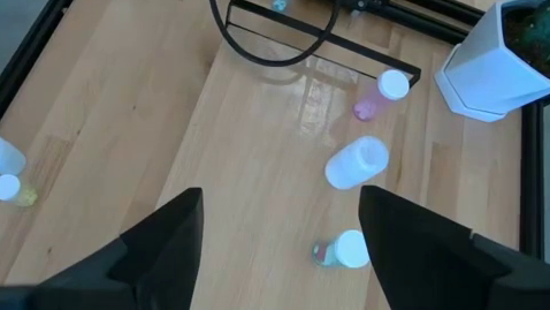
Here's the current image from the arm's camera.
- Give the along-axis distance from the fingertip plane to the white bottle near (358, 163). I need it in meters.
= 0.177
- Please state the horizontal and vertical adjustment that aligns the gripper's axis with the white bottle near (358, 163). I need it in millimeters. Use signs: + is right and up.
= [78, -63]
